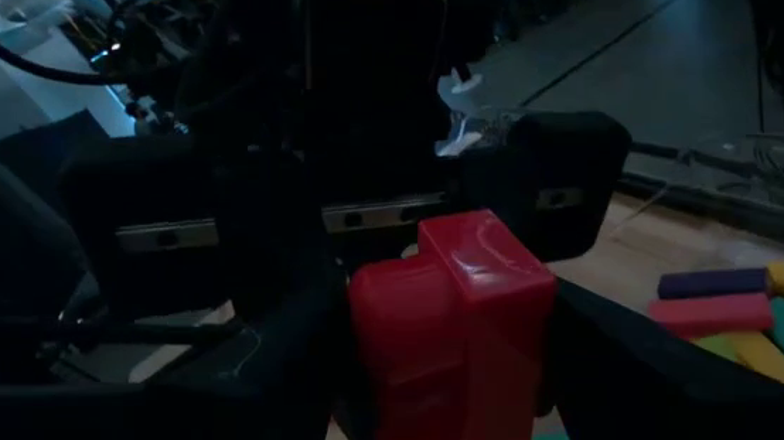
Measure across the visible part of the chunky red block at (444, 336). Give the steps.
Real span: about 3.7 cm
Endpoints: (358, 336), (542, 336)
Apparent span = 542 - 358 = 184 px
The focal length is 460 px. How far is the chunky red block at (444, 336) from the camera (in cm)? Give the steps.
Distance from the camera = focal length * real span / apparent span = 460 * 3.7 / 184 = 9.2 cm
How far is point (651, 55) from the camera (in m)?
2.876
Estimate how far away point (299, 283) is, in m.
0.122
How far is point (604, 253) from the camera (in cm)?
47.1
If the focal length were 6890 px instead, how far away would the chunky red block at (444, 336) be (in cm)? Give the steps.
Distance from the camera = focal length * real span / apparent span = 6890 * 3.7 / 184 = 138.5 cm
